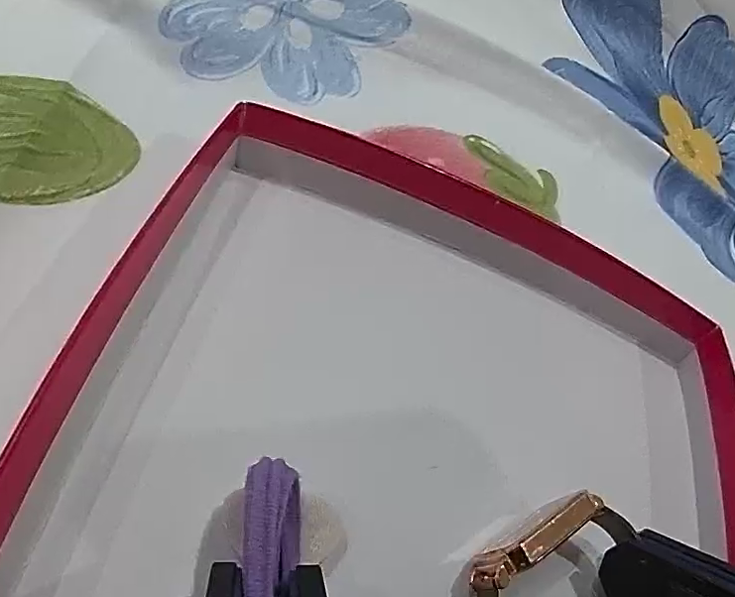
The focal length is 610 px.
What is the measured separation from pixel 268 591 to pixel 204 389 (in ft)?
0.206

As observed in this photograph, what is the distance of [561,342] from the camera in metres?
0.220

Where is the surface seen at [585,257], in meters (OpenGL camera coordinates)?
(0.084, 0.019, -0.227)

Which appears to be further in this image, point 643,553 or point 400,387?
point 400,387

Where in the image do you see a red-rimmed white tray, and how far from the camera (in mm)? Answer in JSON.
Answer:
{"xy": [717, 412], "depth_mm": 212}

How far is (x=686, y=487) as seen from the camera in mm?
202

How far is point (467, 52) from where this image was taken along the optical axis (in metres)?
0.290

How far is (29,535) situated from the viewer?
10.8 cm

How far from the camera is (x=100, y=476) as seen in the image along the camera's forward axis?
12.5 centimetres

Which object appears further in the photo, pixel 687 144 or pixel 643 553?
pixel 687 144

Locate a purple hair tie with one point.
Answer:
(266,531)

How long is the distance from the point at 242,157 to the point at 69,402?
0.117m

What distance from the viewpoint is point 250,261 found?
186 millimetres

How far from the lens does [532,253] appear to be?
0.231m

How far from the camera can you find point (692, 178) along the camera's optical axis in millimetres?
346

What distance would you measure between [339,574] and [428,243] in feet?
0.418

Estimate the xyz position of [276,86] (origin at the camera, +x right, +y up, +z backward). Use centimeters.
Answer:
(-3.6, 9.2, -25.1)

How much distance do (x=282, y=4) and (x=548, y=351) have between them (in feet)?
0.618

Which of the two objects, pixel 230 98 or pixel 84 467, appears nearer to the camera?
pixel 84 467
